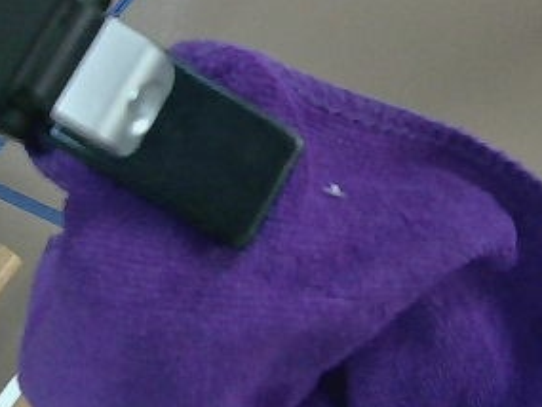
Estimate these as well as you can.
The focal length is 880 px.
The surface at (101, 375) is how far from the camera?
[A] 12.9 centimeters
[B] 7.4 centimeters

A

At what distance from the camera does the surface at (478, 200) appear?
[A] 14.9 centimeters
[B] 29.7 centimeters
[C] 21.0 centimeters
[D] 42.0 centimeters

A

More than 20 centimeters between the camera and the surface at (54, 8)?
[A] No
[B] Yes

A

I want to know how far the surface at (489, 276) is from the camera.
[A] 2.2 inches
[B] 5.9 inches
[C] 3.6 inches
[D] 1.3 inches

B

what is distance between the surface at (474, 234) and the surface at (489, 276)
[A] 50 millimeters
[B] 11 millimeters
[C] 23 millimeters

B

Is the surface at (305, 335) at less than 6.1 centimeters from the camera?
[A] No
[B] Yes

A

